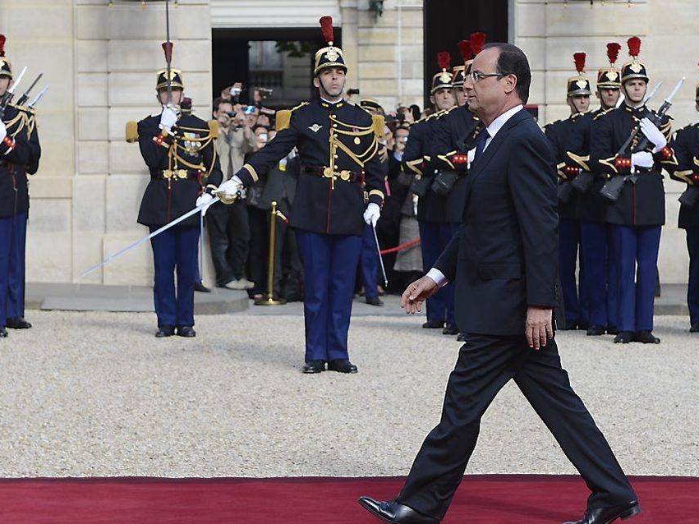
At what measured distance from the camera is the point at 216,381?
989 cm

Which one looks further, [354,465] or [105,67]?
[105,67]

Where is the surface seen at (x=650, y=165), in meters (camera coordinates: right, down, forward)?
(2.27, -0.73, 12.65)

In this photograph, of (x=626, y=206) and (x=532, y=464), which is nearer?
(x=532, y=464)

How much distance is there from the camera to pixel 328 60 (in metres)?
10.3

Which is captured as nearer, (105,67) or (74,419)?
(74,419)

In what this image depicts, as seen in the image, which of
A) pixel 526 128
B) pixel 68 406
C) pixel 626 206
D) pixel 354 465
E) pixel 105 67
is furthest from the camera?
pixel 105 67

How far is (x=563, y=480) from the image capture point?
6.83 meters

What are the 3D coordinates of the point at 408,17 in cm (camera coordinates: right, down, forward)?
(87, -360, 2463)

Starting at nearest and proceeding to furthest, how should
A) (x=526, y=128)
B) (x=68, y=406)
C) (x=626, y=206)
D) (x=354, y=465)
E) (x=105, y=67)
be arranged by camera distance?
(x=526, y=128) → (x=354, y=465) → (x=68, y=406) → (x=626, y=206) → (x=105, y=67)

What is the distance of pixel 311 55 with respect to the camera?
31.3m

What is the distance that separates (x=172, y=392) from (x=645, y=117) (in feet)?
15.6

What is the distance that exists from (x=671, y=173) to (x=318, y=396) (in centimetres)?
507

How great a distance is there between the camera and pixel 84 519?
6.01 metres

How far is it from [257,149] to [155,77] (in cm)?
150

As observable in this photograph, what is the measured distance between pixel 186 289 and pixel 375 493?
19.8 feet

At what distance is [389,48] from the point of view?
2440cm

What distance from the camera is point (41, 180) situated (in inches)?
656

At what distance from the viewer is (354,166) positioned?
10610mm

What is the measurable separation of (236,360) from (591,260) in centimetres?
360

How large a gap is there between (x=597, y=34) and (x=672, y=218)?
2031 mm

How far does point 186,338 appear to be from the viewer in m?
12.2

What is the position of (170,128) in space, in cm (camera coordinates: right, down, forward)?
(-136, -101, 1265)
